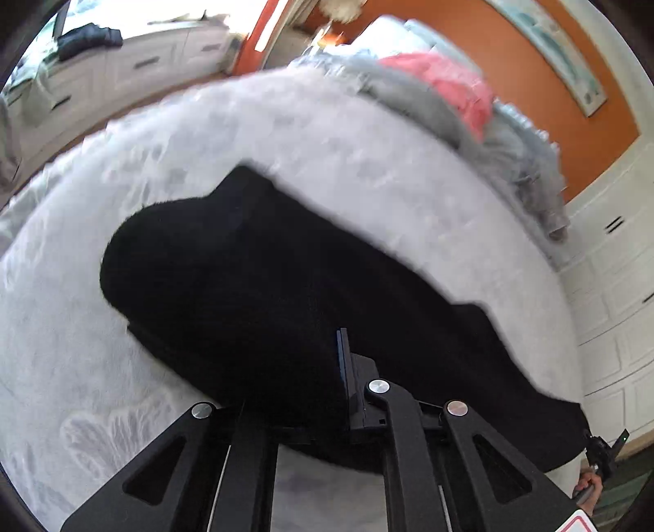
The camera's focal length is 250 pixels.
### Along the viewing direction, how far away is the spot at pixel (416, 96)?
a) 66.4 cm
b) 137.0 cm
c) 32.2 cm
a) 66.4 cm

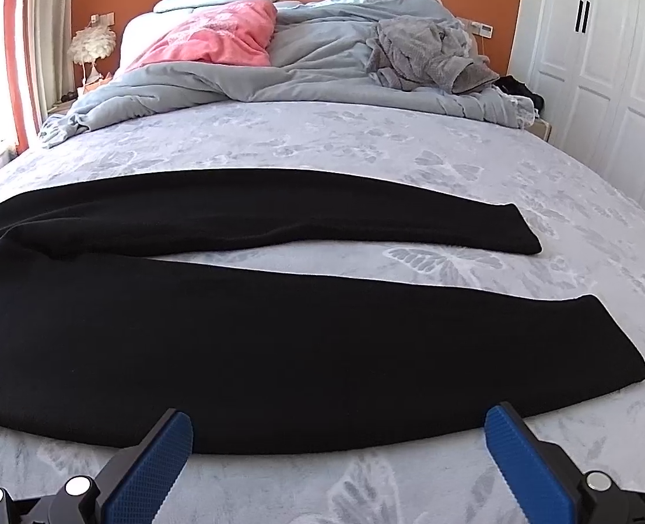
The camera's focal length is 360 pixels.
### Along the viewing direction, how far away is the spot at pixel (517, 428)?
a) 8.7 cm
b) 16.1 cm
a) 8.7 cm

